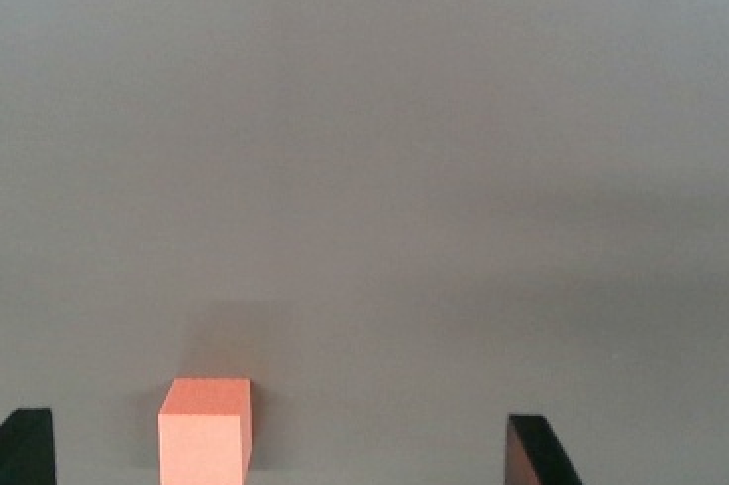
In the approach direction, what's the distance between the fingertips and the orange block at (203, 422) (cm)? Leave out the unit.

37.8

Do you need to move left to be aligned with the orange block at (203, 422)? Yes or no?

yes

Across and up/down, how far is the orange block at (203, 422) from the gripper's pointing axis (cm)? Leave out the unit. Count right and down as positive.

[-8.4, 18.5]

